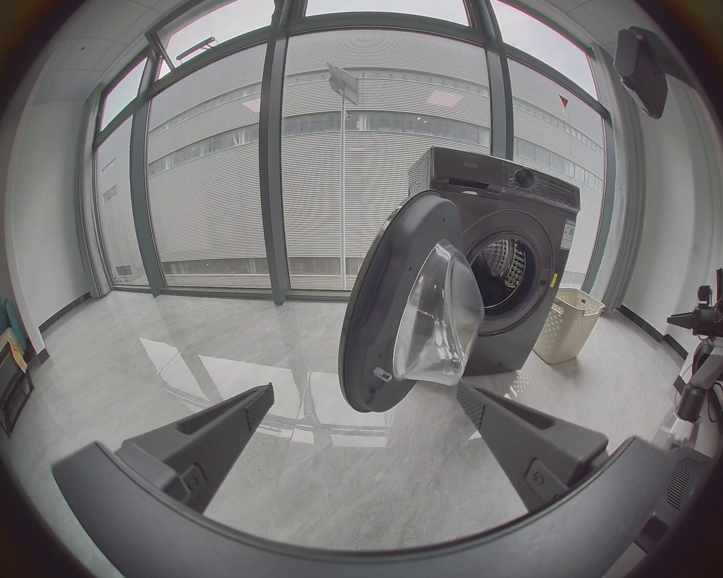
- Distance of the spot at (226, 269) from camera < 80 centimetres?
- Nope.
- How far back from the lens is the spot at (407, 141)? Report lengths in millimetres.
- Depth: 1014 millimetres.
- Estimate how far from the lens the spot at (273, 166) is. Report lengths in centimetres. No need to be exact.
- Roughly 102 centimetres from the viewpoint.
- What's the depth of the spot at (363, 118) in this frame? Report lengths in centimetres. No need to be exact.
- Somewhere near 96 centimetres.
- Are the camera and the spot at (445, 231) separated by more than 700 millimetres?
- Nope.
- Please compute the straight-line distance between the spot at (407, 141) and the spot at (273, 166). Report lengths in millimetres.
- Straight line: 836 millimetres.
